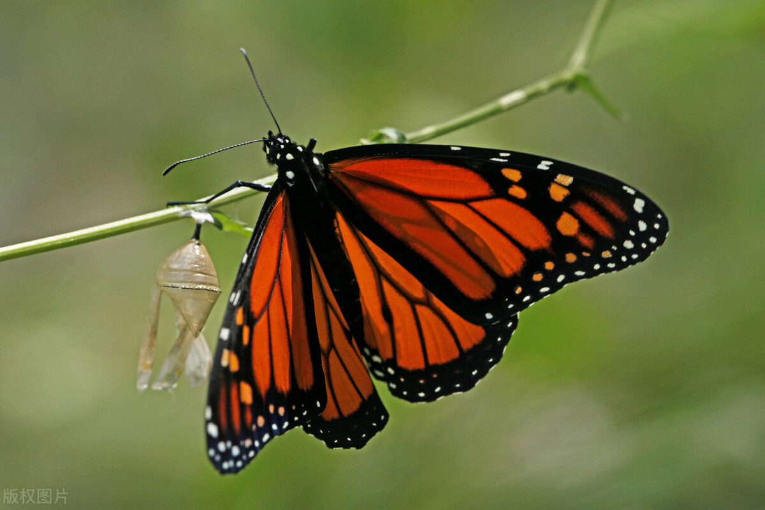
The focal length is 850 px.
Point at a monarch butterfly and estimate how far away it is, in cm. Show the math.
Pixel: (398, 279)
Edges: (211, 375), (616, 180)
Size in pixels = sqrt((616 - 211)^2 + (375 - 180)^2) = 449 px
Real size ≈ 6.5 cm
Depth = focal length * real size / size in pixels = 850 * 6.5 / 449 = 12.3 cm
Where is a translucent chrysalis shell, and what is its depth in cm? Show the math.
Pixel: (190, 318)
Edges: (168, 388), (194, 238)
Size in pixels = sqrt((194 - 168)^2 + (388 - 238)^2) = 152 px
Real size ≈ 2.2 cm
Depth = focal length * real size / size in pixels = 850 * 2.2 / 152 = 12.3 cm
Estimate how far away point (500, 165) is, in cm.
11.8
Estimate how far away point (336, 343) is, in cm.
12.4
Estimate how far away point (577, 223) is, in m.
0.118
